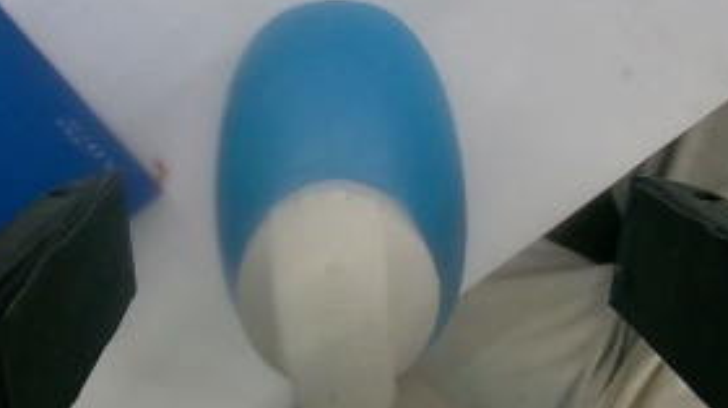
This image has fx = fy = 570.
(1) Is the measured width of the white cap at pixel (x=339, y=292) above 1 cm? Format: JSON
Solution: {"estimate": true}
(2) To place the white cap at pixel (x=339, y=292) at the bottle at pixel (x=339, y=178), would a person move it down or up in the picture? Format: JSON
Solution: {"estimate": "up"}
